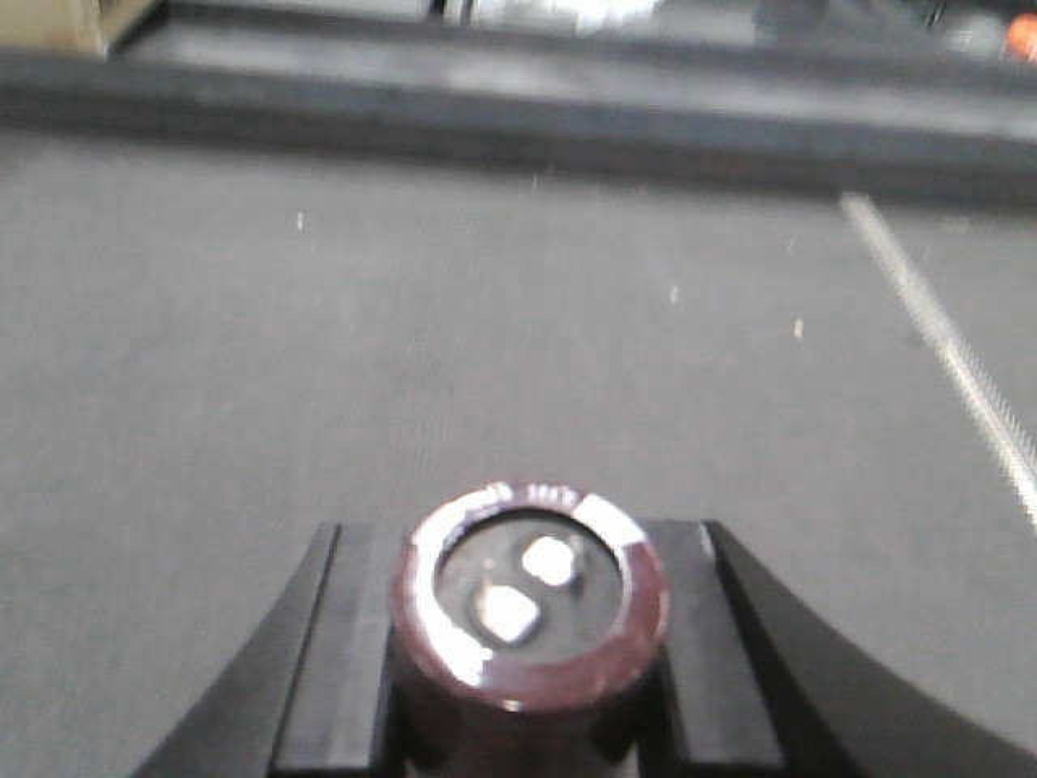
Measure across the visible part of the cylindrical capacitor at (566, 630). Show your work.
Physical span ≈ 2.8 cm
Endpoints: (394, 630), (663, 630)
Apparent span = 663 - 394 = 269 px
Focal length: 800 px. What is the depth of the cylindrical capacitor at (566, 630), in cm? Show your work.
Depth = focal length · physical span / apparent span = 800 · 2.8 / 269 = 8.3 cm
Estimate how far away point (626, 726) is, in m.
0.08
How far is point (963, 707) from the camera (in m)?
0.39
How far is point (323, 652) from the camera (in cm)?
8.4
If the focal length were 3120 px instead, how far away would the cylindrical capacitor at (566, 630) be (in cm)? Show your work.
Depth = focal length · physical span / apparent span = 3120 · 2.8 / 269 = 32.5 cm
